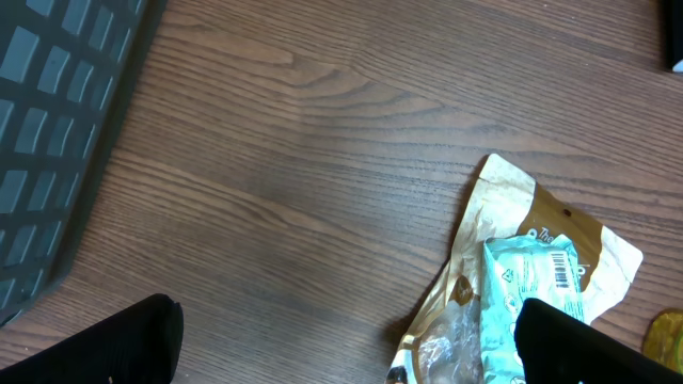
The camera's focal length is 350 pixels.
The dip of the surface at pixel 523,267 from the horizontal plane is 18°.
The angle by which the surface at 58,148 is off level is 82°.
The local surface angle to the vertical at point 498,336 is 56°.
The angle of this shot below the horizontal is 89°.
